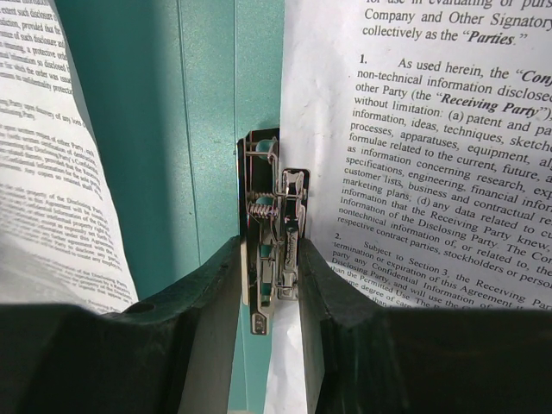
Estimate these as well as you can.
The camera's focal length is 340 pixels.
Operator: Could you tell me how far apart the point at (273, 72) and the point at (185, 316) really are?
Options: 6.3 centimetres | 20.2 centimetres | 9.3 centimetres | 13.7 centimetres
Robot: 9.3 centimetres
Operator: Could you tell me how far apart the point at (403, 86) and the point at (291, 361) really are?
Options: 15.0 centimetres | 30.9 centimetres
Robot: 15.0 centimetres
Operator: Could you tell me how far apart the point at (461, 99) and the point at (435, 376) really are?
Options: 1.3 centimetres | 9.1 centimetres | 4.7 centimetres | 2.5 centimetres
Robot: 9.1 centimetres
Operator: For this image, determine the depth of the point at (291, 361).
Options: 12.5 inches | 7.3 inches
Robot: 7.3 inches
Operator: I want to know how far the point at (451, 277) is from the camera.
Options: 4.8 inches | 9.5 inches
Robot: 4.8 inches
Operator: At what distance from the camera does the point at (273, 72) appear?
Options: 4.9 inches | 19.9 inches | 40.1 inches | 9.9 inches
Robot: 4.9 inches
